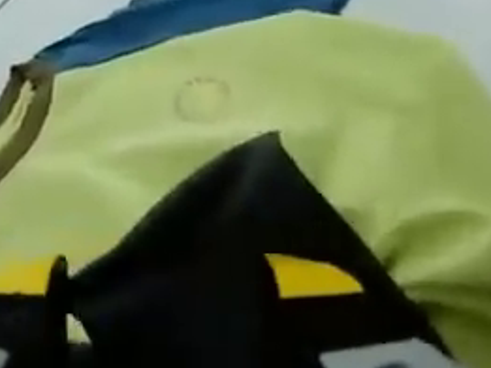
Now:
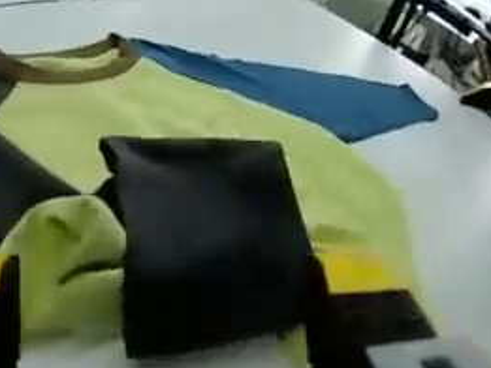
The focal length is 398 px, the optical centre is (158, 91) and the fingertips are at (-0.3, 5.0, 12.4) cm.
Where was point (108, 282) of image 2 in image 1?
out of view
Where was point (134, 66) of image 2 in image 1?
[53, 96]
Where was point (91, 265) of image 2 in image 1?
out of view
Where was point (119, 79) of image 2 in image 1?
[47, 129]
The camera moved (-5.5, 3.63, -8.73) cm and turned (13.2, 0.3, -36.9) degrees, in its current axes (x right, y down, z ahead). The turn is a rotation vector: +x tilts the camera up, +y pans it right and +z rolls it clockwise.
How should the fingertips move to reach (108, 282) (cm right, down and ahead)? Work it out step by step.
Same point in image 1: out of view, so can't triangulate
Depth: about 14.7 cm
Right of the camera: about -2.0 cm
Down from the camera: about 7.8 cm
Offset = (right, down, depth) - fingertips = (-2.0, 7.8, 14.7) - (-0.3, 5.0, 12.4) = (-1.7, 2.8, 2.3) cm
Between the fingers? no
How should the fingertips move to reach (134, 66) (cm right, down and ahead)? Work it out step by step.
Same point in image 1: (53, 96)
Lens distortion: small
Without the rotation = (53, 96) rotated by (-13.2, -0.3, 36.9) degrees = (39, 117)
Disparity in x = 39 - 134 = -95 px
Pixels from centre = 39 - 158 = -119 px
Depth = (focal length * move right - pixels from centre * move ahead) / disparity = (398 * (-5.5) - (-119) * (-8.73)) / (-95) = (-2189 - 1038.87) / (-95) = -3227.87 / (-95) = 34.0 cm
Right of the camera = (x - centre x) * depth / focal length = (134 - 158) * 34.0 / 398 = -2.1 cm
Down from the camera = (y - centre y) * depth / focal length = (66 - 91) * 34.0 / 398 = -2.1 cm
Offset = (right, down, depth) - fingertips = (-2.1, -2.1, 34.0) - (-0.3, 5.0, 12.4) = (-1.8, -7.1, 21.6) cm
Between the fingers? no
